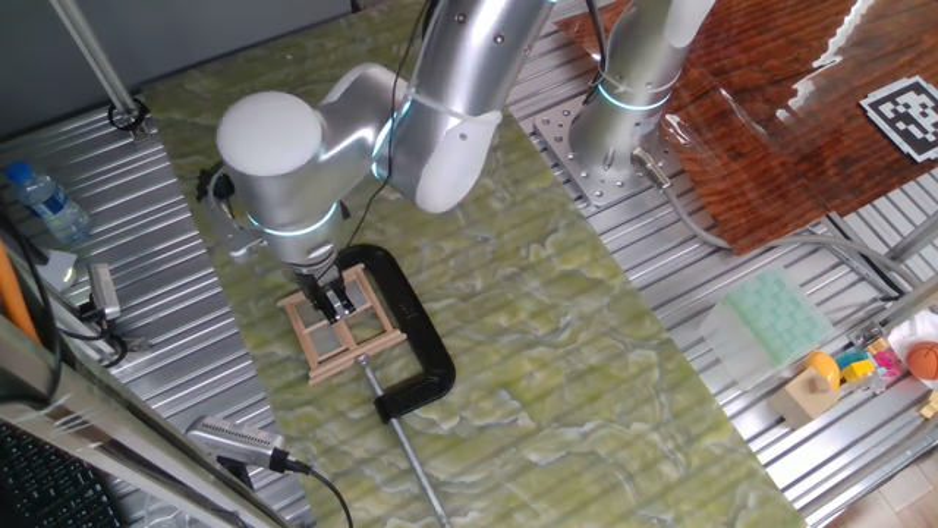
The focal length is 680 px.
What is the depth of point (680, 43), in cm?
97.0
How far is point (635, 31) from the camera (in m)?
0.97
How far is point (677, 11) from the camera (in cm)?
89.3
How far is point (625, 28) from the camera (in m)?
0.99
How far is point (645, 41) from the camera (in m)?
0.97
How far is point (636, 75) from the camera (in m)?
1.02
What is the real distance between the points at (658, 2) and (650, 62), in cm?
11.0
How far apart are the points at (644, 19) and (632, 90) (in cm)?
12.7
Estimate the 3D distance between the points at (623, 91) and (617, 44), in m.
0.08
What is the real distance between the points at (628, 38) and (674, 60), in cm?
7.9
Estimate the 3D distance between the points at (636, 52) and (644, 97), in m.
0.09
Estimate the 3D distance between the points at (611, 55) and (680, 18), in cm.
14.8
